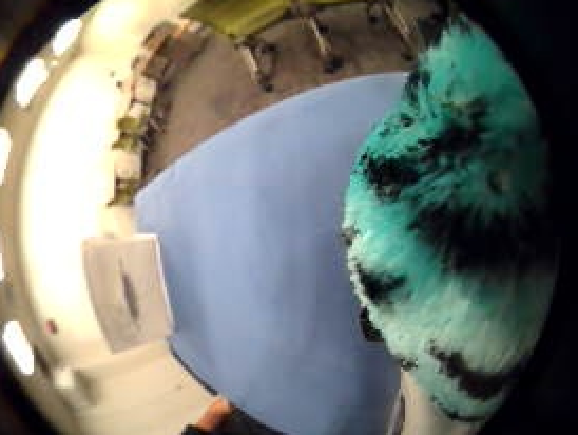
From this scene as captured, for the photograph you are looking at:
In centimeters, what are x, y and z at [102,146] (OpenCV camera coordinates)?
(-295.6, -117.9, 136.3)

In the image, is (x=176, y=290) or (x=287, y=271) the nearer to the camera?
(x=287, y=271)

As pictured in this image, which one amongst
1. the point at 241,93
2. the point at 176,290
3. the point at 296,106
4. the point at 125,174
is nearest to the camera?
the point at 296,106

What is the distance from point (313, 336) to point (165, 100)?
3414 millimetres

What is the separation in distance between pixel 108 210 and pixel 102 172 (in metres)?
0.66

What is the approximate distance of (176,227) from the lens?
0.736 feet

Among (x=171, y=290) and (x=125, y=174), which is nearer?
(x=171, y=290)

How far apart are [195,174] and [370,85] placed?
0.729 ft

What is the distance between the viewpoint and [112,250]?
173 mm

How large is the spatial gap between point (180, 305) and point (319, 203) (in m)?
0.29

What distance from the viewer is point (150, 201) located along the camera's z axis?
29.3cm

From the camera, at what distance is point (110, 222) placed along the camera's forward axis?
1567mm

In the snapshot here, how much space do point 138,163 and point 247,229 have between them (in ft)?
10.82

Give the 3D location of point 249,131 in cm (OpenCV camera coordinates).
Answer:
(-3.7, -8.9, 15.2)

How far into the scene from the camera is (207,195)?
182 millimetres

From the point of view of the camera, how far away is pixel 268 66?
0.97 meters

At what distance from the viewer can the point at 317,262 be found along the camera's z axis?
0.402 feet

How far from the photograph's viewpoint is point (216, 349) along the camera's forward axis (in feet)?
0.61

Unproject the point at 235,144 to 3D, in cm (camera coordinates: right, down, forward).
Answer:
(-5.6, -8.0, 16.1)

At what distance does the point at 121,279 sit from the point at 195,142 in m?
1.61

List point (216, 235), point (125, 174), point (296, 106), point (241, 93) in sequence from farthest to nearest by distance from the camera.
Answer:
point (125, 174) → point (241, 93) → point (216, 235) → point (296, 106)

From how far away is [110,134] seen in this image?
1.46 metres

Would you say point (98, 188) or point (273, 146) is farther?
point (98, 188)
